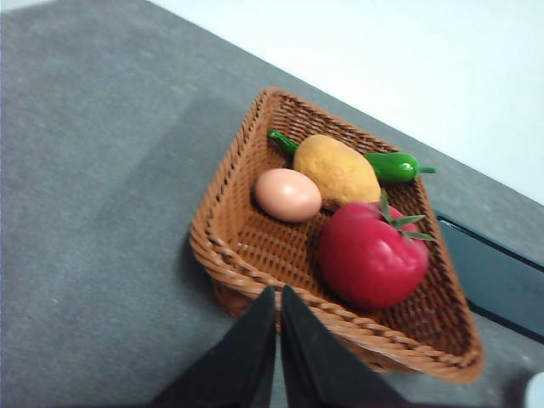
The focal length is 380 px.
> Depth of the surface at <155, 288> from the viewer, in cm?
roughly 24.3 centimetres
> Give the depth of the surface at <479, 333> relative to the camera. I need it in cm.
roughly 37.1 centimetres
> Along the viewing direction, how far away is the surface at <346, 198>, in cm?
roughly 34.9 centimetres
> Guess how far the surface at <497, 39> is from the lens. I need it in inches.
roughly 25.7 inches
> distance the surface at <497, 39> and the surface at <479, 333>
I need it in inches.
roughly 20.6 inches
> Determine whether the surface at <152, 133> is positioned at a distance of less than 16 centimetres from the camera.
no
